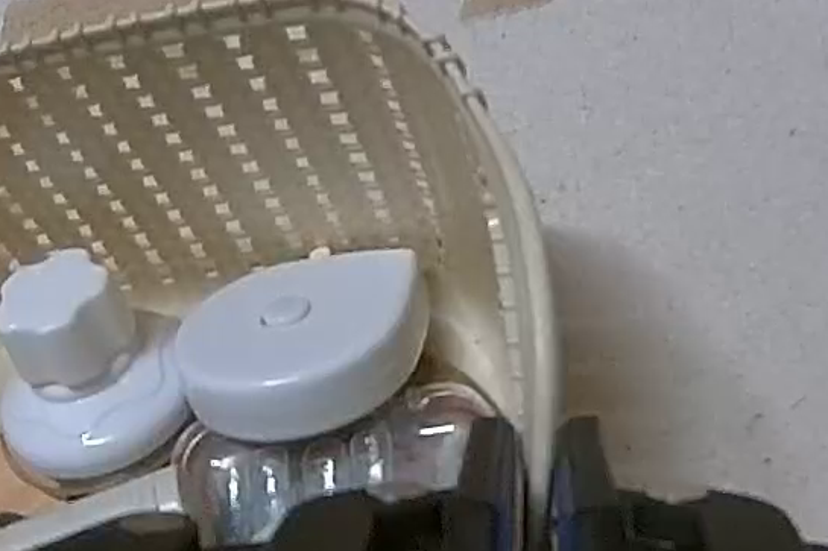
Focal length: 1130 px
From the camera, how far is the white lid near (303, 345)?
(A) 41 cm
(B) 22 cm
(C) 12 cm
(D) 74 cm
(B) 22 cm
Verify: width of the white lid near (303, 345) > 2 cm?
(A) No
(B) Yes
(B) Yes
